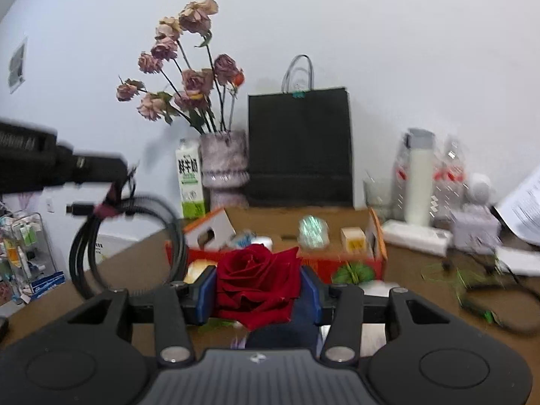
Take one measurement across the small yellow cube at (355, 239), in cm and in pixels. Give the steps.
Physical span ≈ 4.8 cm
Opposite edges: (341, 241), (366, 238)
Apparent span = sqrt((366 - 341)^2 + (241 - 238)^2) = 25 px
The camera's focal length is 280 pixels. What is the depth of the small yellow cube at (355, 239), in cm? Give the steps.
Depth = focal length * physical span / apparent span = 280 * 4.8 / 25 = 53.8 cm
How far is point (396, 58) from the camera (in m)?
0.587
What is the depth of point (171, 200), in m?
0.967
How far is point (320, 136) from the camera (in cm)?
61.9
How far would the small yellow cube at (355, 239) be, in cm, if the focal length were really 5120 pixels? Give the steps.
Depth = focal length * physical span / apparent span = 5120 * 4.8 / 25 = 983.0 cm
